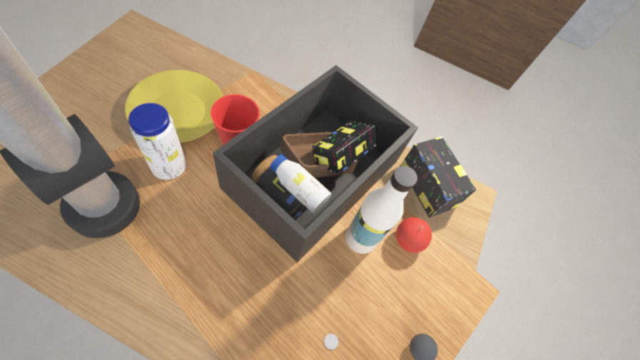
- Which one is closer to the lens, the ball @ (423, 347) or the plate @ (179, 100), in this image?
A. the ball B. the plate
- A.
- Compare the depth of the spot at pixel (423, 247) and the spot at pixel (573, 62). Which is farther?
A. the spot at pixel (423, 247) B. the spot at pixel (573, 62)
- B.
- Range to the bottle @ (380, 211)?
A. 11 inches B. 20 inches
- B.
- How far from the camera would you say the coin @ (331, 341) is?
A. 22 inches B. 43 inches
- A.
- closer one? the spot at pixel (159, 146) / the spot at pixel (541, 218)
A. the spot at pixel (159, 146) B. the spot at pixel (541, 218)
- A.
- Does the spot at pixel (223, 350) fall at a range of less than 10 inches from the camera?
A. No B. Yes
- A.
